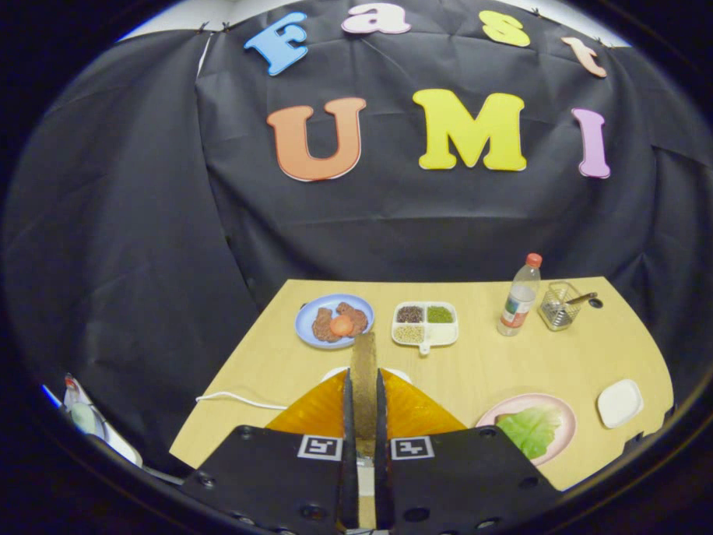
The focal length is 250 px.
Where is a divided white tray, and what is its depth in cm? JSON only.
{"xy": [444, 334], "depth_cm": 53.3}
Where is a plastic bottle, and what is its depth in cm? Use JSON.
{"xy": [518, 297], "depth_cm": 46.2}
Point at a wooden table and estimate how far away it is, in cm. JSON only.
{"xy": [493, 364], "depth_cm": 44.2}
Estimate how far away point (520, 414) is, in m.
0.30
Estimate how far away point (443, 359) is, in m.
0.48
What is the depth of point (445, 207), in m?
0.76
